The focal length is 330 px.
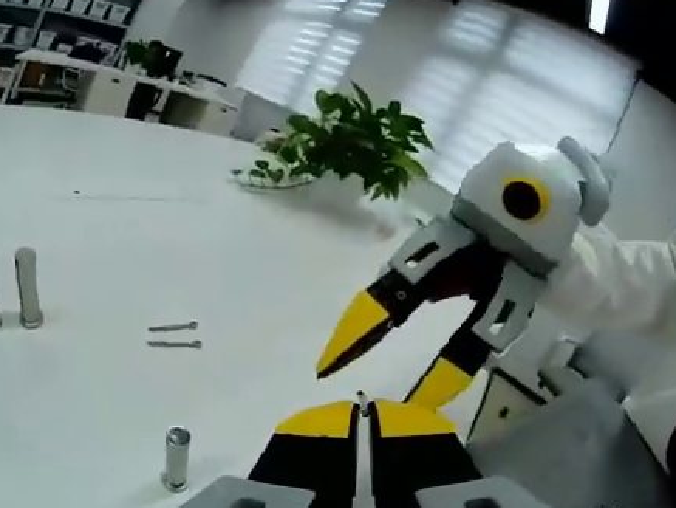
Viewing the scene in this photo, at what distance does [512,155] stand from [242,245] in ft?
1.382

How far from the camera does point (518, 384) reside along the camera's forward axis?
204.1 cm

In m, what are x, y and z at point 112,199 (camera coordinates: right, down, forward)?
(-0.348, -0.085, 0.412)

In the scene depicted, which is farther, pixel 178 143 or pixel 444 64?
pixel 444 64

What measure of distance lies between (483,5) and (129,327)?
323.0 centimetres

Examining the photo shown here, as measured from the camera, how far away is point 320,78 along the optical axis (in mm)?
2962

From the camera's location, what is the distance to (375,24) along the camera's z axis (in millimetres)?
2625

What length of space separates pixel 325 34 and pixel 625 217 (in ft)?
10.746

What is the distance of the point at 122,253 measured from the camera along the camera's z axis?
329 millimetres

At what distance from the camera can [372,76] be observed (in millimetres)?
2657

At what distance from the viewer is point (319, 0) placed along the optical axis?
9.831 ft

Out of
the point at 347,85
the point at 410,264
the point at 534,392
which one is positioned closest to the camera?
the point at 410,264

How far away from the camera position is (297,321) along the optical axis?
15.37 inches

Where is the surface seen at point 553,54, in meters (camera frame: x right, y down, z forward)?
(1.660, -1.589, 1.811)

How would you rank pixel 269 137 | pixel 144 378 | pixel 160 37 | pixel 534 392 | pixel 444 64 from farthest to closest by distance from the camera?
pixel 160 37 → pixel 444 64 → pixel 534 392 → pixel 269 137 → pixel 144 378

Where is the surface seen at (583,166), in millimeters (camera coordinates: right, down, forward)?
(141, -52, 146)

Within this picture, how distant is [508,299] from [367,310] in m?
0.082

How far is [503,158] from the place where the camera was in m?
0.152

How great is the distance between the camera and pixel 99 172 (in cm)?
45.8

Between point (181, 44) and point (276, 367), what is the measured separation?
5.548 m

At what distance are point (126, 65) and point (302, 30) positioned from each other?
1.974 m

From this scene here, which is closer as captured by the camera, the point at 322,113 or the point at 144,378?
the point at 144,378

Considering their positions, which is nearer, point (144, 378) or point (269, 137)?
point (144, 378)
